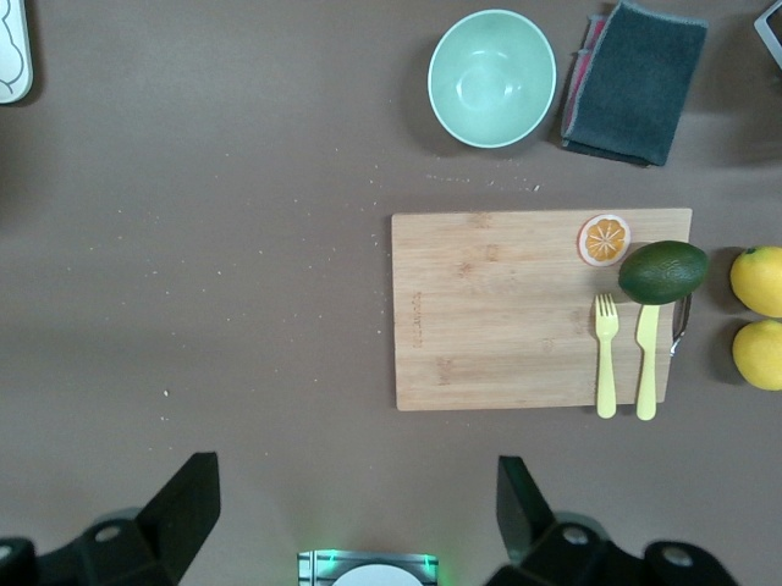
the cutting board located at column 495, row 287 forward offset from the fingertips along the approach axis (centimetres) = 37.3
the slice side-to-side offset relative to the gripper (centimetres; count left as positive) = -24.4
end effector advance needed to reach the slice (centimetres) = 35.9
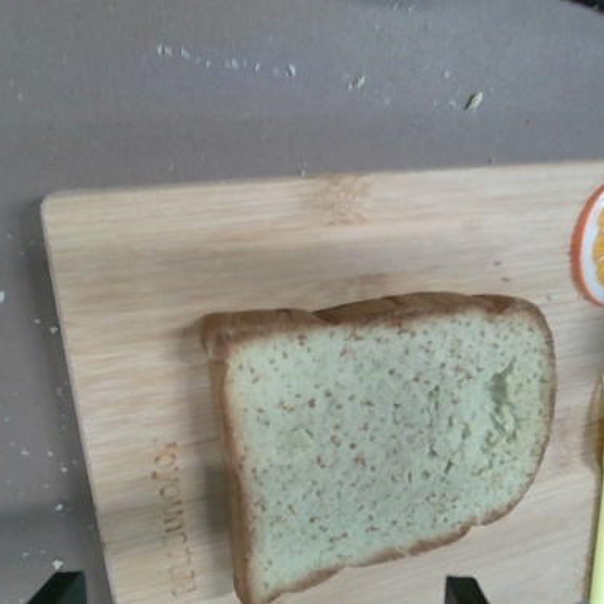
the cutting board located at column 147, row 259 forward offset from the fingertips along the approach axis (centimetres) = 4.5
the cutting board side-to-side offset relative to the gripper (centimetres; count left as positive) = +4.2
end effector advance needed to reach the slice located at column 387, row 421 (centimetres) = 7.2
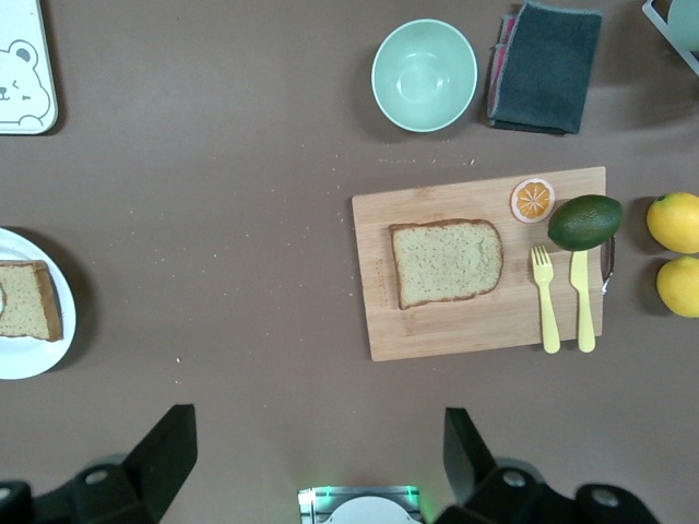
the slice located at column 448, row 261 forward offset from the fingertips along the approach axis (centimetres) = 39.2
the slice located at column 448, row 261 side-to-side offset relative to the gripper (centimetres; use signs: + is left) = -14.0
